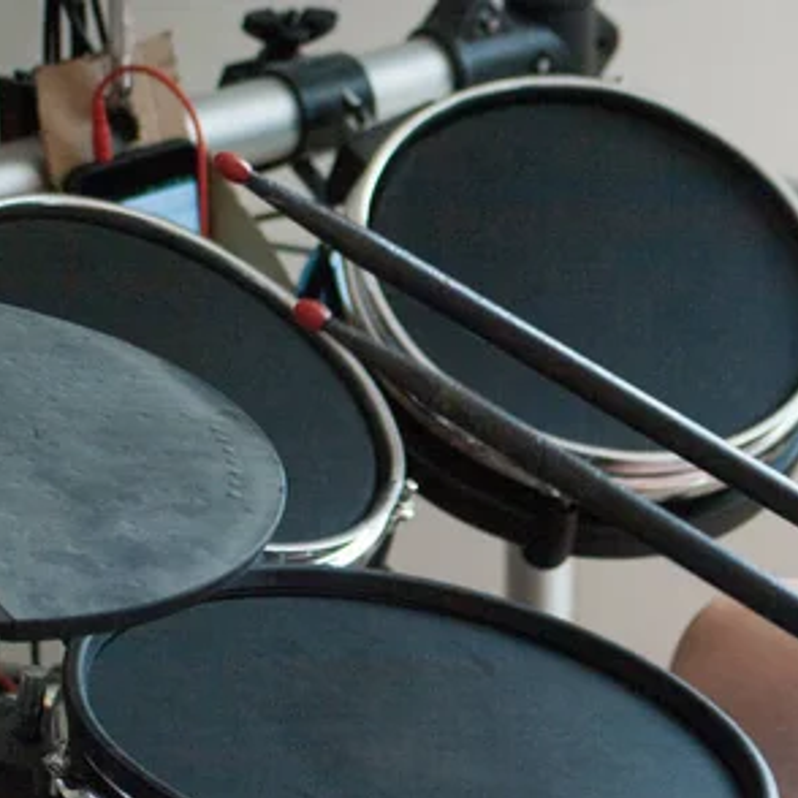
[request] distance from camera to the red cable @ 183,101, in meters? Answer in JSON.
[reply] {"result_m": 1.388}
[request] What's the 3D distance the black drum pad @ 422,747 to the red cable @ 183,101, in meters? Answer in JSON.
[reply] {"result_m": 0.375}
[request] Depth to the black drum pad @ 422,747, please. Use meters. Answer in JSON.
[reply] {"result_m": 1.149}
